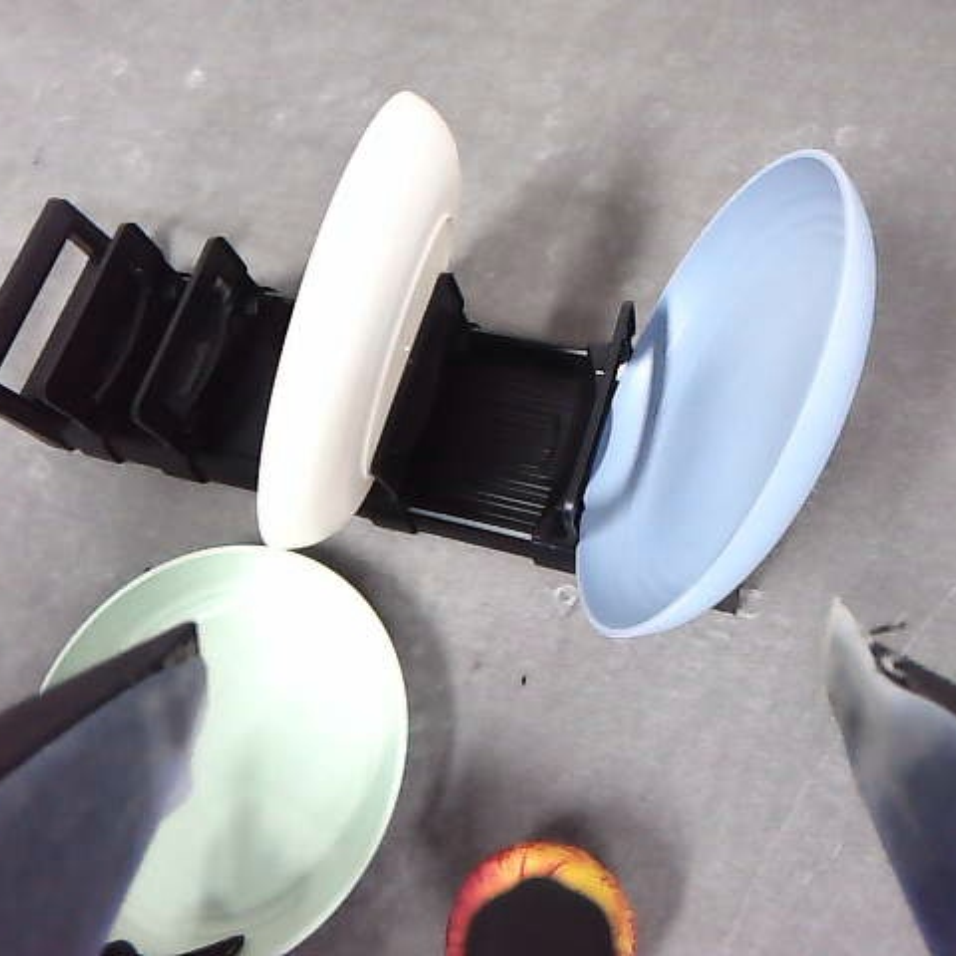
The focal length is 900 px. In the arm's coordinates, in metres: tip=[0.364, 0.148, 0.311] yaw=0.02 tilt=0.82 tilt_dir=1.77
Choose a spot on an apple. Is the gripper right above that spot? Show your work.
Apple: at (540, 885)
Going straight down, the gripper lands at: (636, 812)
Error right in the image ≈ -0.034 m
Error up in the image ≈ -0.030 m
Image right, in the arm's axes = (cos(yaw), sin(yaw)) = (cos(0.02), sin(0.02)) = (1.000, 0.020)
Image up, in the arm's axes = (-sin(yaw), cos(yaw)) = (-0.020, 1.000)
Move = error right · image right + error up · image up = -0.034 · (1.000, 0.020) + (-0.030) · (-0.020, 1.000) = (-0.033, -0.031) m
Goal = tip + move = (0.364, 0.148) + (-0.033, -0.031) = (0.331, 0.117) m
Distance to move = √((-0.033)² + (-0.031)²) = 0.045 m
Lined up (within 0.02 m)? 0.045 ≥ 0.02, so no
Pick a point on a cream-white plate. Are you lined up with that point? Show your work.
Cream-white plate: at (361, 321)
Going straight down, the gripper lands at: (636, 812)
Error right in the image ≈ -0.075 m
Error up in the image ≈ 0.139 m
Image right, in the arm's axes = (cos(yaw), sin(yaw)) = (cos(0.02), sin(0.02)) = (1.000, 0.020)
Image up, in the arm's axes = (-sin(yaw), cos(yaw)) = (-0.020, 1.000)
Move = error right · image right + error up · image up = -0.075 · (1.000, 0.020) + 0.139 · (-0.020, 1.000) = (-0.078, 0.138) m
Goal = tip + move = (0.364, 0.148) + (-0.078, 0.138) = (0.286, 0.286) m
Distance to move = √((-0.078)² + 0.138²) = 0.159 m
Lined up (within 0.02 m)? 0.159 ≥ 0.02, so no
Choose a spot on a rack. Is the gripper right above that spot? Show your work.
Rack: at (114, 329)
Going straight down, the gripper lands at: (636, 812)
Error right in the image ≈ -0.254 m
Error up in the image ≈ 0.227 m
Image right, in the arm's axes = (cos(yaw), sin(yaw)) = (cos(0.02), sin(0.02)) = (1.000, 0.020)
Image up, in the arm's axes = (-sin(yaw), cos(yaw)) = (-0.020, 1.000)
Move = error right · image right + error up · image up = -0.254 · (1.000, 0.020) + 0.227 · (-0.020, 1.000) = (-0.259, 0.222) m
Goal = tip + move = (0.364, 0.148) + (-0.259, 0.222) = (0.105, 0.370) m
Distance to move = √((-0.259)² + 0.222²) = 0.341 m
Lined up (within 0.02 m)? 0.341 ≥ 0.02, so no
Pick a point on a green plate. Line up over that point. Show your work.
Green plate: at (301, 739)
Going straight down, the gripper lands at: (636, 812)
Error right in the image ≈ -0.158 m
Error up in the image ≈ 0.032 m
Image right, in the arm's axes = (cos(yaw), sin(yaw)) = (cos(0.02), sin(0.02)) = (1.000, 0.020)
Image up, in the arm's axes = (-sin(yaw), cos(yaw)) = (-0.020, 1.000)
Move = error right · image right + error up · image up = -0.158 · (1.000, 0.020) + 0.032 · (-0.020, 1.000) = (-0.159, 0.029) m
Goal = tip + move = (0.364, 0.148) + (-0.159, 0.029) = (0.205, 0.177) m
Distance to move = √((-0.159)² + 0.029²) = 0.162 m
Lined up before moving (within 0.02 m)? 0.162 ≥ 0.02, so no
